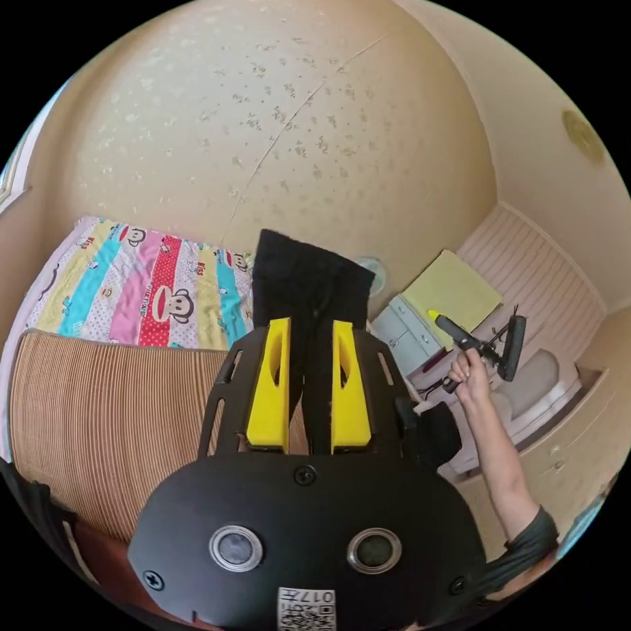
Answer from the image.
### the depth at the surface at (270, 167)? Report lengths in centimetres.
98.8 centimetres

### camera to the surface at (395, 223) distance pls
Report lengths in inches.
67.1 inches

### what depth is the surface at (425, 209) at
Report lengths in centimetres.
167.9 centimetres

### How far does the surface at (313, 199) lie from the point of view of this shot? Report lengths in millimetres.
1256 millimetres

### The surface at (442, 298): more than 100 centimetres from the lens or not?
yes

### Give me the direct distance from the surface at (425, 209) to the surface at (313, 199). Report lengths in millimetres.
1278 millimetres

